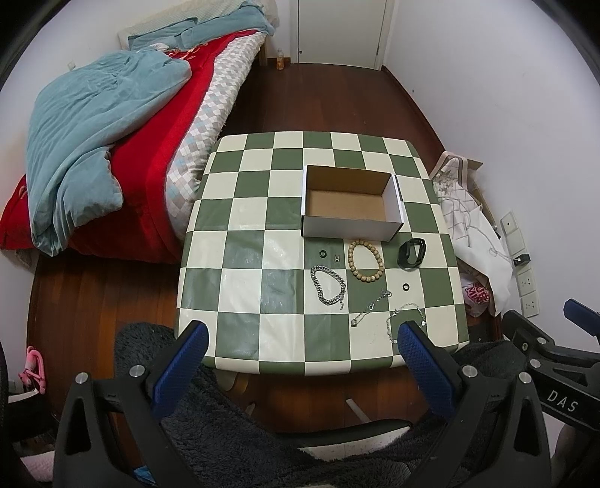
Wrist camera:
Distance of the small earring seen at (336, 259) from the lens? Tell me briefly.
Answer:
42.2 centimetres.
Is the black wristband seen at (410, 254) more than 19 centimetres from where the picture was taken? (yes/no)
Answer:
Yes.
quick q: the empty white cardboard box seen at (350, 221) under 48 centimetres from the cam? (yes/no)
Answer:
Yes.
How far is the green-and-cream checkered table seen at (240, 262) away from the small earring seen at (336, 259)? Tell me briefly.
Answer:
They're about 17.8 centimetres apart.
